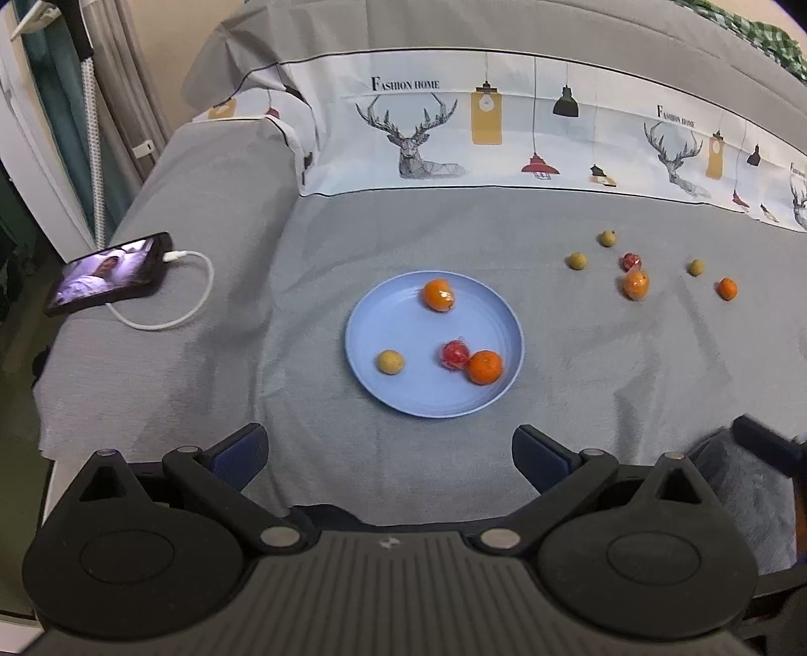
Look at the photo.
[request] If a cursor that belongs on the yellow-green fruit near x=391, y=361 sat on the phone near x=130, y=269 instead, which way would it be off, right or left?
[reply] left
[request] Suppose the phone near x=130, y=269 stays put and the red fruit near x=455, y=353 is blown away from it. Would the red fruit near x=455, y=353 drift to the right in the photo?
[reply] yes
